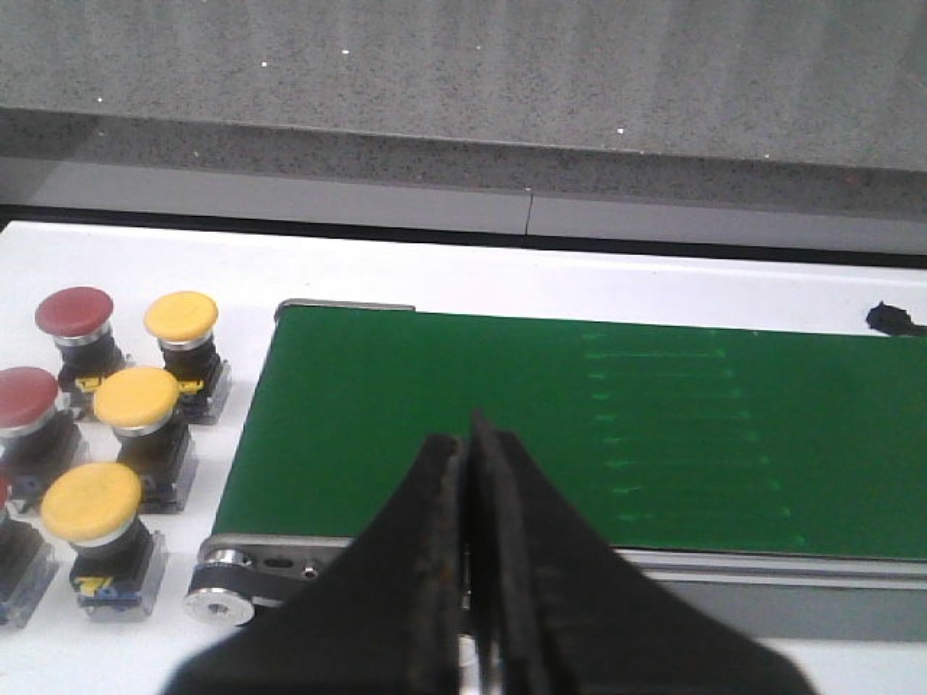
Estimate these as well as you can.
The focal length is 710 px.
Prompt: The green conveyor belt at column 690, row 437 — how far ahead of the fingertips along the approach axis? Reply in plain English.
Response: Roughly 21.7cm ahead of the tips.

Prompt: What's the camera depth reading for the yellow button at column 94, row 498? Reply in plain English.
Response: It's about 30.5cm away.

Prompt: Determine if the red button at column 73, row 312 is positioned left of the end effector.
Response: yes

Prompt: Before grasping the yellow button at column 94, row 498, should you move the gripper right?
Response: no

Prompt: From this vantage point, how far off is the red button at column 73, row 312? Reply in plain English.
Response: Approximately 39.2cm.

